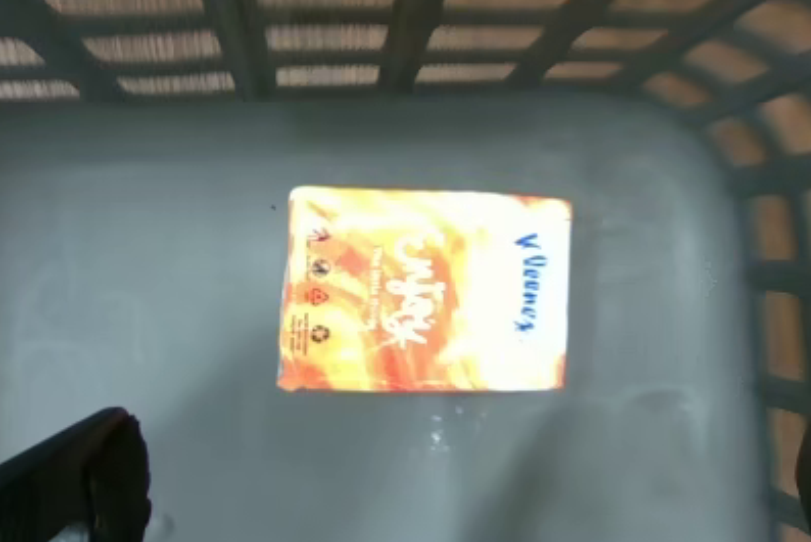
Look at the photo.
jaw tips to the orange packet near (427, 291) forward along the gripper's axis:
7.8 centimeters.
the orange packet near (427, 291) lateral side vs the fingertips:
Left.
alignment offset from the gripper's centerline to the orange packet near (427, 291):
1.1 centimeters left; 2.5 centimeters down.
